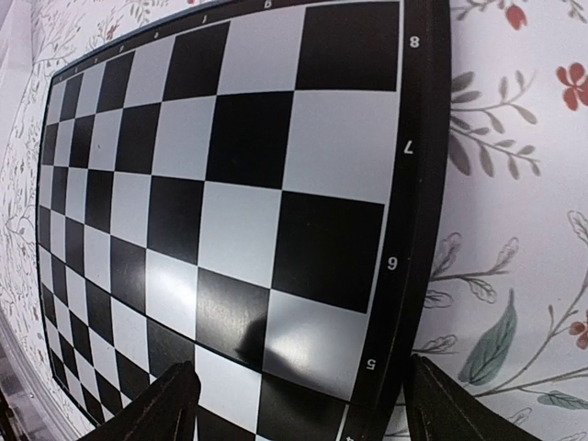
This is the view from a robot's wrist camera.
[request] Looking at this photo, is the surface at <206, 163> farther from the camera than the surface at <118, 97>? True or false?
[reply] False.
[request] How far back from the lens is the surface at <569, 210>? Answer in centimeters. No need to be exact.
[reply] Roughly 7cm.
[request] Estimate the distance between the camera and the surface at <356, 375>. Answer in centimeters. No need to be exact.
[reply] Roughly 9cm.
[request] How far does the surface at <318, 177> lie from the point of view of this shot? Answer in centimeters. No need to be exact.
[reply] Roughly 10cm.
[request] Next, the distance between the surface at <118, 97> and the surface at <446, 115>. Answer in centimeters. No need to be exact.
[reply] Roughly 16cm.
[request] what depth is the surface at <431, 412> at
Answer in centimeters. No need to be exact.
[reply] Roughly 7cm.
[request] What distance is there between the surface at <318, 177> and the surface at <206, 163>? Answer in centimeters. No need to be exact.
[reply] Roughly 5cm.
